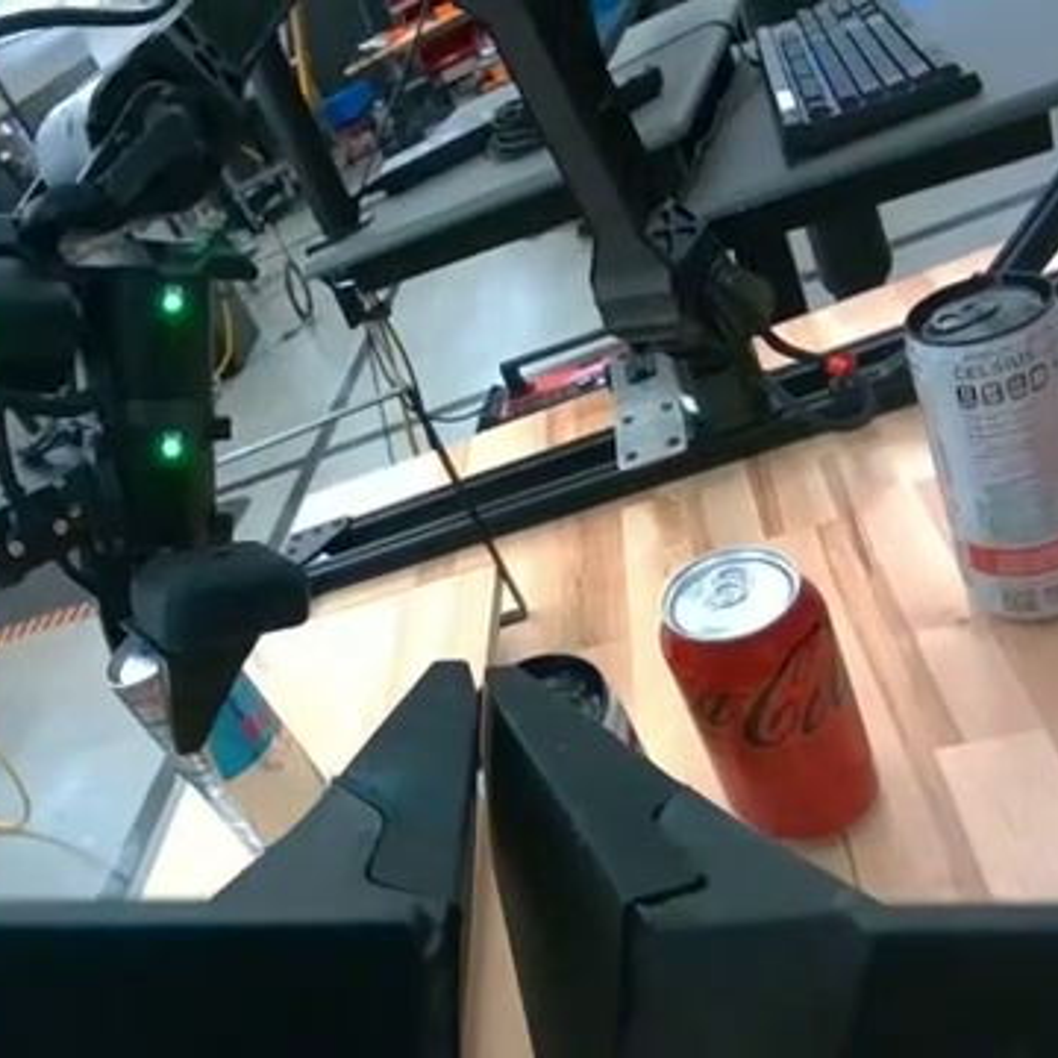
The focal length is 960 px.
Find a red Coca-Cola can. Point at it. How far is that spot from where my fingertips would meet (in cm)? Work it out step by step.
Where the fingertips would meet: at (478, 704), depth ≈ 11.0 cm
Red Coca-Cola can: at (750, 648), depth ≈ 35.6 cm
Ahead = object depth − fingertip depth = 35.6 − 11.0 = 24.6 cm
Right of the fingertips ≈ 12.5 cm
Down from the fingertips ≈ 2.2 cm
Distance = √(ahead² + right² + down²) = √(24.6² + 12.5² + 2.2²) = 27.7 cm
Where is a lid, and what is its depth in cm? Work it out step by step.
Position in the image: (730, 592)
Edges: (665, 593), (797, 593)
Apparent size = 797 − 665 = 132 px
Actual size ≈ 5.2 cm
Distance = focal length × actual size ÷ apparent size = 960 × 5.2 ÷ 132 = 37.8 cm
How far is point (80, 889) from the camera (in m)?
2.098
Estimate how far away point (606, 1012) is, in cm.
6.3
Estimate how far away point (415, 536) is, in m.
0.756
